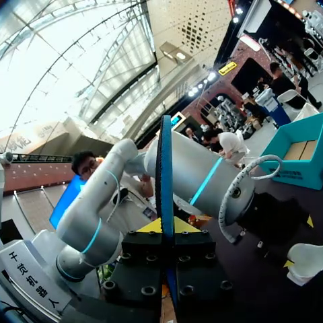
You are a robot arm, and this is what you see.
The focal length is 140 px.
The distance from the camera to the spot at pixel <120, 127> comes out to 678cm.
The camera is separated from the spot at pixel <155, 93> by 655cm.
Measured from the camera, the farther of the spot at pixel <148, 211> and the spot at pixel <186, 157> is the spot at pixel <148, 211>.
The spot at pixel <110, 115> lies at a distance from the spot at pixel <99, 86> of about 163cm.
The spot at pixel <110, 115> sits 616cm from the camera.
Judging by eye, the spot at pixel <99, 86> is 477cm from the camera.
